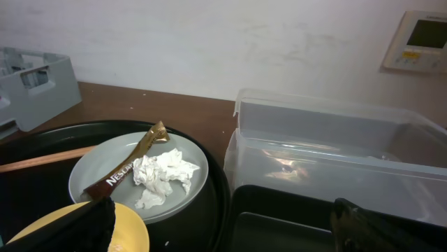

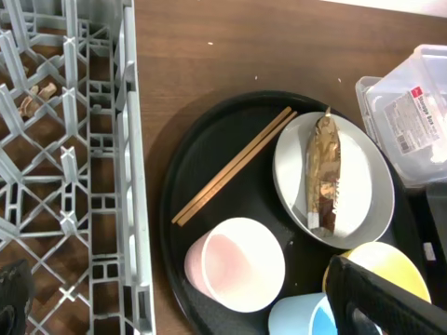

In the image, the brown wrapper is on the right.
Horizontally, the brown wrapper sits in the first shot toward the left.
